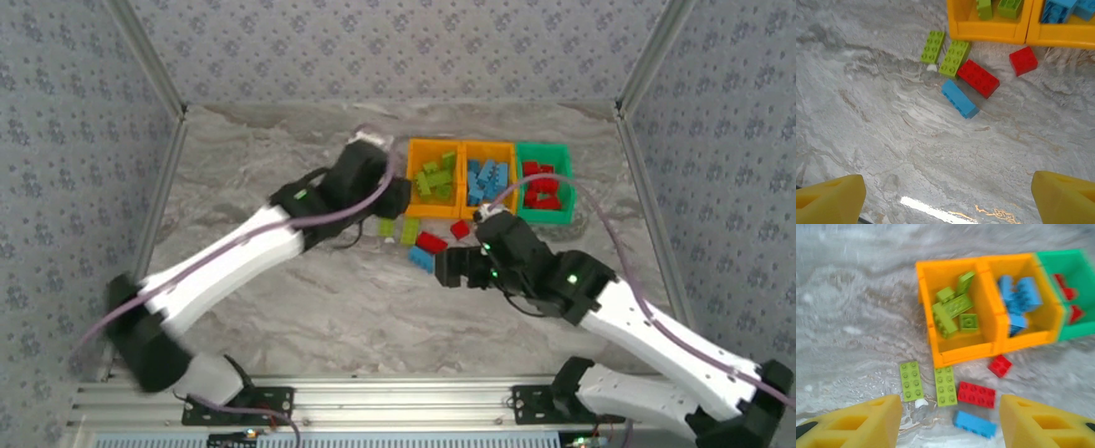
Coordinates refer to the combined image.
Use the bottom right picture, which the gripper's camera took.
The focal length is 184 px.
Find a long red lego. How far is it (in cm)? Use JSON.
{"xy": [976, 394], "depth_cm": 30.6}
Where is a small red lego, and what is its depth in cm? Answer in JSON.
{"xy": [1000, 365], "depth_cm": 33.1}
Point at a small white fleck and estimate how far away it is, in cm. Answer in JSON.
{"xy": [920, 402], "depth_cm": 30.6}
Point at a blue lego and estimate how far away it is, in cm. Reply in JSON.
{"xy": [975, 423], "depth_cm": 27.7}
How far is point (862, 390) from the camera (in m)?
0.300
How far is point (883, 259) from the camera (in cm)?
40.5
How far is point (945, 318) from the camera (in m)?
0.332
